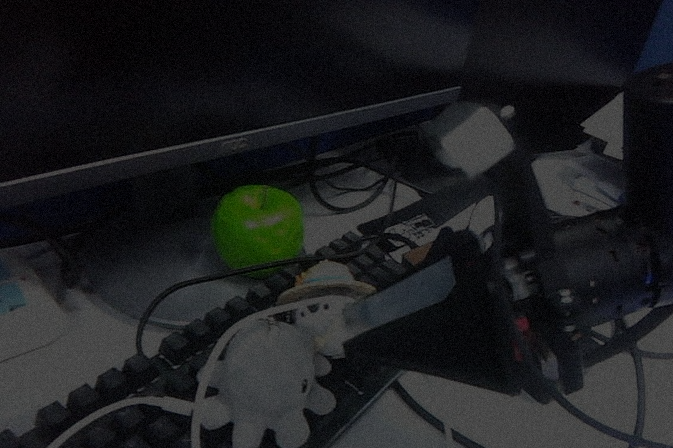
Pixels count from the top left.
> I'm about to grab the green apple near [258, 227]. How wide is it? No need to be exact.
3 inches
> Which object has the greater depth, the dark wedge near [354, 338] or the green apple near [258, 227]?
the green apple
